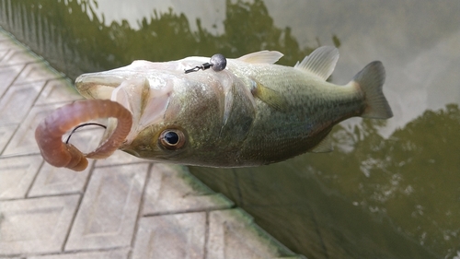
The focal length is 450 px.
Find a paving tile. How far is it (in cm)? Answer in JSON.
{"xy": [178, 192], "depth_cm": 72.9}
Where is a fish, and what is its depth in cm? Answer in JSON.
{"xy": [235, 107], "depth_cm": 32.2}
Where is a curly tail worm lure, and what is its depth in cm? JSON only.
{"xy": [71, 121], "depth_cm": 23.6}
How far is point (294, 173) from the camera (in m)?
0.603
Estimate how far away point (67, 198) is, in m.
0.724
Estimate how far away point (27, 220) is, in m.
0.701
